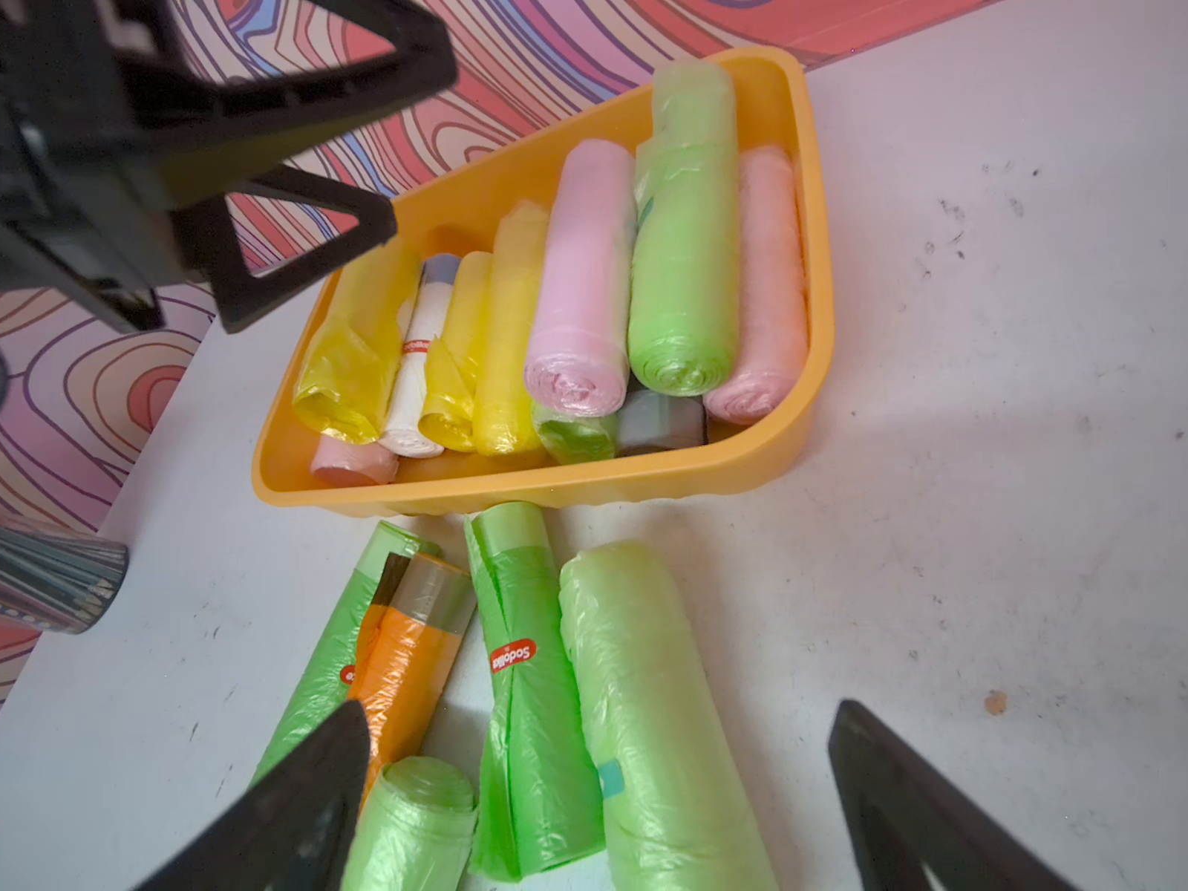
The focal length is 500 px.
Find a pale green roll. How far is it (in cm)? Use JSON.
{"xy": [683, 833], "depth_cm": 16.7}
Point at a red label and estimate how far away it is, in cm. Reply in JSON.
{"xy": [520, 651], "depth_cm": 22.5}
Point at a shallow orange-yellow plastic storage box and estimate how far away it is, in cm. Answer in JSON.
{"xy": [451, 211], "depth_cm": 40.0}
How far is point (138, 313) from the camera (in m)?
0.160
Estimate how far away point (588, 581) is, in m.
0.214
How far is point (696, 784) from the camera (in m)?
0.175
